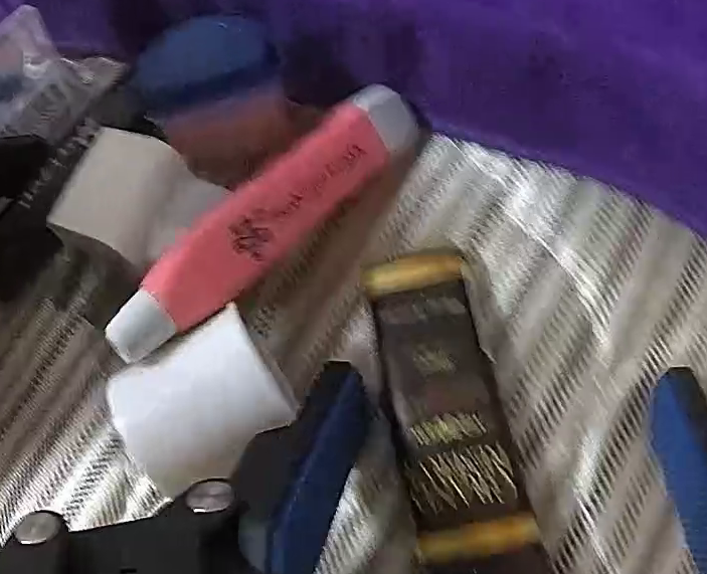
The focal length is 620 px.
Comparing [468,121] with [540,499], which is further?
[468,121]

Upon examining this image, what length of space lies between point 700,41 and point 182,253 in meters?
0.146

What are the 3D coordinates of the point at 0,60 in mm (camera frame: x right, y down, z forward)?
(-112, -62, 158)

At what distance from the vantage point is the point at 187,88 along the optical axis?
0.135 meters

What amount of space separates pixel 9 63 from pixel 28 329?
0.077 meters

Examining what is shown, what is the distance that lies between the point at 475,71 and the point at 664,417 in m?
0.082

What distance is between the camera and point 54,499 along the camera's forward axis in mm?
133

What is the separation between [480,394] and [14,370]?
0.123m

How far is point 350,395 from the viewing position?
111 millimetres

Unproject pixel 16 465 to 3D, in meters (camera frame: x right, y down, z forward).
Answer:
(-0.089, 0.047, 0.139)

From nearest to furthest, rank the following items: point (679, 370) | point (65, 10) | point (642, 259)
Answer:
point (679, 370) < point (642, 259) < point (65, 10)

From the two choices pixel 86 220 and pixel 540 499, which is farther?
pixel 86 220

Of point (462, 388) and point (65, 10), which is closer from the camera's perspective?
point (462, 388)

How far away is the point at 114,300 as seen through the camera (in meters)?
0.153

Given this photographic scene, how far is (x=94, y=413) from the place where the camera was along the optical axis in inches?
5.53

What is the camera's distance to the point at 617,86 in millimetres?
110

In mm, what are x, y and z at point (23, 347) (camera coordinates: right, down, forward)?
(-92, 18, 153)

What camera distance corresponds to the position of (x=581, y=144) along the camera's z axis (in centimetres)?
12.7

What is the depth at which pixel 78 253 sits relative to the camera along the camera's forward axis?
16.0cm

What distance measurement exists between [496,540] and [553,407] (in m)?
0.032

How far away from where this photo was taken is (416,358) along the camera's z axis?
0.121 metres

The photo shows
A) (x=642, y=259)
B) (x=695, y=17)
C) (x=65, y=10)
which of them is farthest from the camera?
(x=65, y=10)
